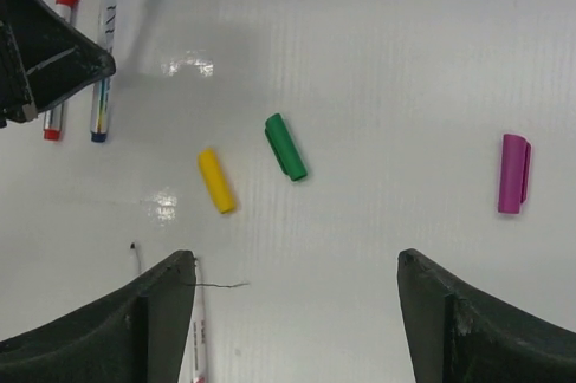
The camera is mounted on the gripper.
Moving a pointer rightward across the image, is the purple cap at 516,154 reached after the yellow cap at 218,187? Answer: yes
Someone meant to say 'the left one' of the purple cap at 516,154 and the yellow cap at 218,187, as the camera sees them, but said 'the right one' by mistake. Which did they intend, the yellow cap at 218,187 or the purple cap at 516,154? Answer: the yellow cap
